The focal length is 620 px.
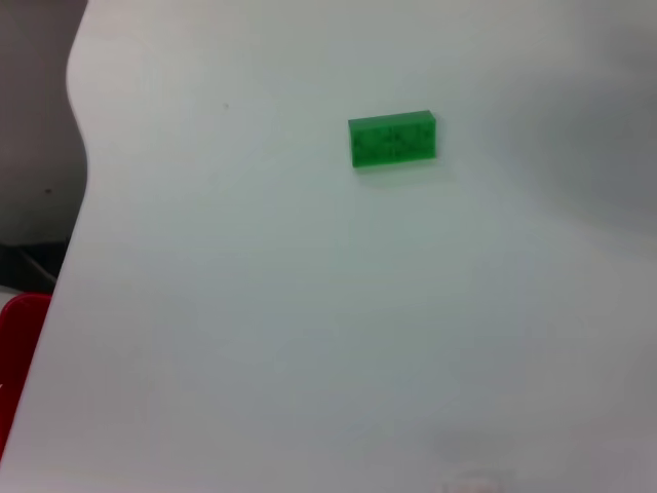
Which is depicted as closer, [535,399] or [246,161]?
[535,399]

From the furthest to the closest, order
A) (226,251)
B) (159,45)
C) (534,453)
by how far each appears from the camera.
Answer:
(159,45) → (226,251) → (534,453)

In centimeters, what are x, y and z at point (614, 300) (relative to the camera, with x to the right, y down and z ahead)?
(9.6, 1.8, 21.5)

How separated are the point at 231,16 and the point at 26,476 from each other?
18.7cm

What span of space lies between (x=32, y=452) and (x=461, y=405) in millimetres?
138

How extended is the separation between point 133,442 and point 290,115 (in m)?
0.130

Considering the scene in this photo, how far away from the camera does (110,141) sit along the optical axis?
240 millimetres

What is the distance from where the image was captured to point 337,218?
0.227 meters

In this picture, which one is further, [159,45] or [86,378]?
[159,45]

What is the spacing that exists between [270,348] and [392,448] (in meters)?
0.051

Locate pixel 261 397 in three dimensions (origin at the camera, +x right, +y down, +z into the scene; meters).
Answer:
(-0.024, 0.049, 0.204)

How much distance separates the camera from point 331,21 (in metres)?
0.258

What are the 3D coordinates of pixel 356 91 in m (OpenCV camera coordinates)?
(0.009, -0.062, 0.246)

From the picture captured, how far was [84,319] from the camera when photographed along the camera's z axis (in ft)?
0.706

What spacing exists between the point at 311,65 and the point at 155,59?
6.3cm

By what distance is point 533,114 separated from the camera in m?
0.241

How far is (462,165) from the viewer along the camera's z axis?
0.234m

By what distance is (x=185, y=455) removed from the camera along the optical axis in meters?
0.199

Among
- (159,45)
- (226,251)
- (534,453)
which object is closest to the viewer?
(534,453)

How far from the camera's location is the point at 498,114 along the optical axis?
24.1cm

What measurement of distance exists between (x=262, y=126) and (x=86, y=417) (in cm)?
12.0

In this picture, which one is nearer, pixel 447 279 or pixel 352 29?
pixel 447 279

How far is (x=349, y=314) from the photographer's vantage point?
0.214 meters
